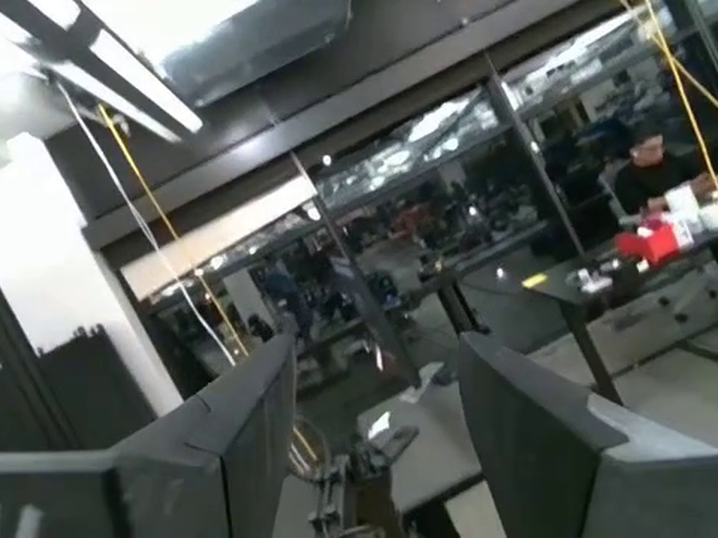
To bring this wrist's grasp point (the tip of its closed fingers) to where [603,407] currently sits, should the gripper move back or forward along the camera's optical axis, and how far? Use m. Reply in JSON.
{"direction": "back", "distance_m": 0.037}

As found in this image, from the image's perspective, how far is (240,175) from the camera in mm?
3463

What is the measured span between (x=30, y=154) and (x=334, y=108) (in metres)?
2.161

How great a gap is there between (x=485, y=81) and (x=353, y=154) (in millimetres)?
1175

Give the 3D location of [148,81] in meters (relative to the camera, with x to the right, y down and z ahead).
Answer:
(-0.796, -0.711, 1.788)

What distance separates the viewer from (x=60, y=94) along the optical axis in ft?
9.654

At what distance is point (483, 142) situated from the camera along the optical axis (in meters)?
3.809

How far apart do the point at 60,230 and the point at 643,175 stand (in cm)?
399.8

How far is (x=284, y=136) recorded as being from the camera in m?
3.505

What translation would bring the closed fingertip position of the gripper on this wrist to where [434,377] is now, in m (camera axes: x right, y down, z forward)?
(0.229, 0.320, 1.418)

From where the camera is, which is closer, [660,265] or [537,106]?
[660,265]

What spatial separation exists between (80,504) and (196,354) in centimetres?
370.7

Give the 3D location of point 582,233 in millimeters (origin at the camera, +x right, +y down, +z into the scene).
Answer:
(1758, -277, 3889)

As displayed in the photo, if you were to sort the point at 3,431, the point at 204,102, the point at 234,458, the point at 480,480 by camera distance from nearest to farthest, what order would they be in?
the point at 234,458, the point at 480,480, the point at 3,431, the point at 204,102

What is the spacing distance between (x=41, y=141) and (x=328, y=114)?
2.036 m

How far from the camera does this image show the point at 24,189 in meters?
3.199

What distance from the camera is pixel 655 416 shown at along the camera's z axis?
8.112 ft

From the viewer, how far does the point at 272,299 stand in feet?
11.731

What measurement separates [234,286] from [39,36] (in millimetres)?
2421

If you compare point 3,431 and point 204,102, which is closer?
point 3,431

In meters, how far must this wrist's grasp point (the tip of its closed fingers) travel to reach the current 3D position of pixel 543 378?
0.037

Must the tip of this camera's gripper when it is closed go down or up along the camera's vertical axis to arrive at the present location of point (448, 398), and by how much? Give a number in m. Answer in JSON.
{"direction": "down", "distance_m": 0.351}

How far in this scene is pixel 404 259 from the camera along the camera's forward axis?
375.3 centimetres

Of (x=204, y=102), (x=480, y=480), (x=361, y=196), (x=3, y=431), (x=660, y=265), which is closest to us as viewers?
(x=480, y=480)

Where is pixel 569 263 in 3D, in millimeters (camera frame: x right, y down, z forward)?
(1190, -30, 2801)

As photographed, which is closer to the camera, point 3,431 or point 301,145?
point 3,431

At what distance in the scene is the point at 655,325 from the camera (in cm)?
331.8
